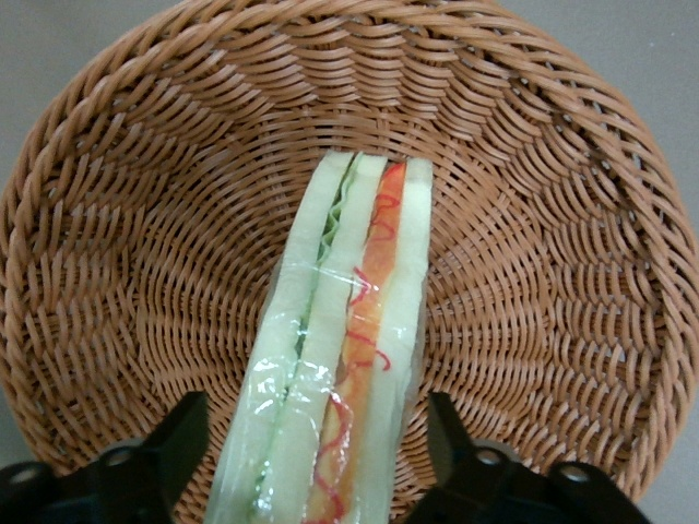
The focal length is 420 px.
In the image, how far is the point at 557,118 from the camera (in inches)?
5.97

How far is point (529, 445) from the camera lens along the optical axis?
0.218 meters

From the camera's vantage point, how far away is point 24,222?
0.168 metres

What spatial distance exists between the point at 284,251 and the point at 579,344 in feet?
0.480

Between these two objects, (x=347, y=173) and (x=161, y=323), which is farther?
(x=161, y=323)

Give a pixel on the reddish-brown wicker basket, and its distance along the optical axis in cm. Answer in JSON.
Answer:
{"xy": [141, 217], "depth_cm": 20.5}

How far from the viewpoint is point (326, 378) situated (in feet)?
0.419

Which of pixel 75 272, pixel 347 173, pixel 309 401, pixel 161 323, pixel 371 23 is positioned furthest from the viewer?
pixel 161 323

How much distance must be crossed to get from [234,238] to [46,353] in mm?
99

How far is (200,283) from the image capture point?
0.692 ft

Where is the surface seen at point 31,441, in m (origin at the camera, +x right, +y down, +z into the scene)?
(-0.148, 0.080, 0.194)

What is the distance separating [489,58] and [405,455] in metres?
0.198

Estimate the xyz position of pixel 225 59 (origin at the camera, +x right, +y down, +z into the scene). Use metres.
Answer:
(-0.048, -0.078, 0.158)

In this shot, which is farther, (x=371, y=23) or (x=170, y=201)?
(x=170, y=201)

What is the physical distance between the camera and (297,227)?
0.511 ft

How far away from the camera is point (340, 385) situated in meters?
0.127

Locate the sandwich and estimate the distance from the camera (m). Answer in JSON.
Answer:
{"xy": [340, 360], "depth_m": 0.131}

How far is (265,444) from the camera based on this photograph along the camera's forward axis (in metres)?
0.118

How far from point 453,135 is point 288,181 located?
77 mm
